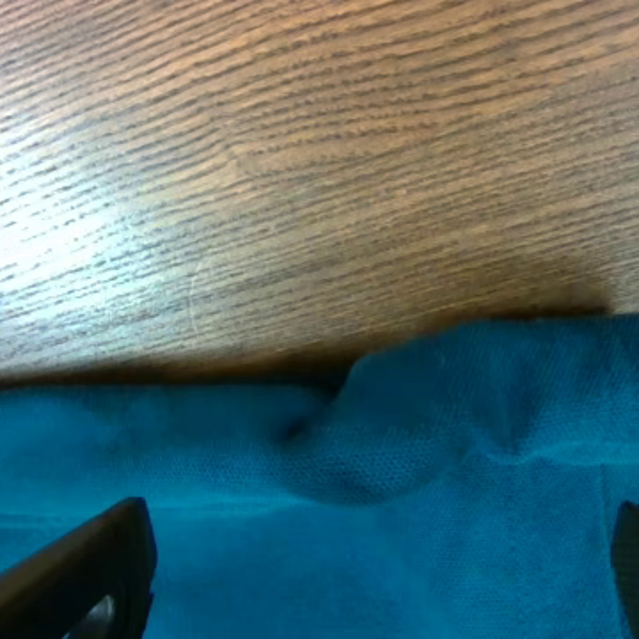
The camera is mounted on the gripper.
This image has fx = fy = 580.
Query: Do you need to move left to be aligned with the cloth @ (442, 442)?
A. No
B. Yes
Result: A.
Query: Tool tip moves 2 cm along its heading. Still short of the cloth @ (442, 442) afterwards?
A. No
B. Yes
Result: B.
